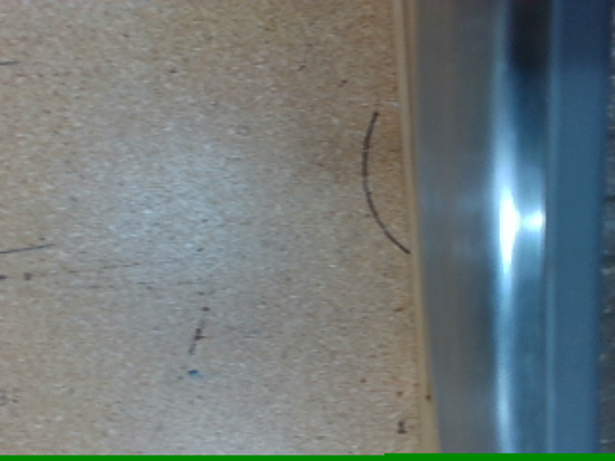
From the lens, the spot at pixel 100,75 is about 270 mm away.
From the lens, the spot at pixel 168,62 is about 273 mm away.
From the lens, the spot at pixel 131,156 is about 280 mm away.
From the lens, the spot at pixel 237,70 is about 278 mm away.
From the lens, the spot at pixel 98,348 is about 298 mm away.
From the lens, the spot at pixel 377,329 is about 318 mm away.
